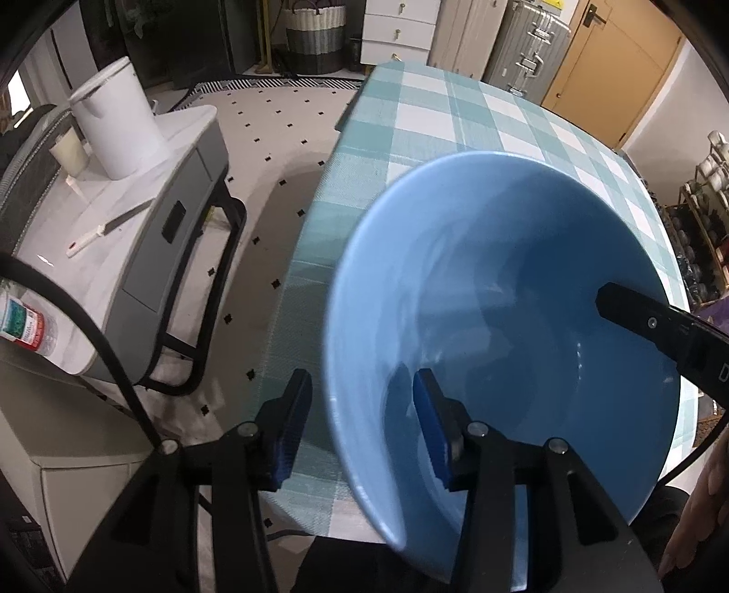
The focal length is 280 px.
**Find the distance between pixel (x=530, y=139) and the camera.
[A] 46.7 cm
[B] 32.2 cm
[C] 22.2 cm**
B

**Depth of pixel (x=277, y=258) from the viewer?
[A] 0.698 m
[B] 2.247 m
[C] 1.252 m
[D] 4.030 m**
A

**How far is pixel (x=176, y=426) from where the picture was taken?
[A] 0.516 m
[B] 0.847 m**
A

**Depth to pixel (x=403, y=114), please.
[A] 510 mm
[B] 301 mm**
B

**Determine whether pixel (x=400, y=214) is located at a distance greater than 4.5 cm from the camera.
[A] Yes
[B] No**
A

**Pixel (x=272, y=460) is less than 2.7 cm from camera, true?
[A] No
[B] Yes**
A

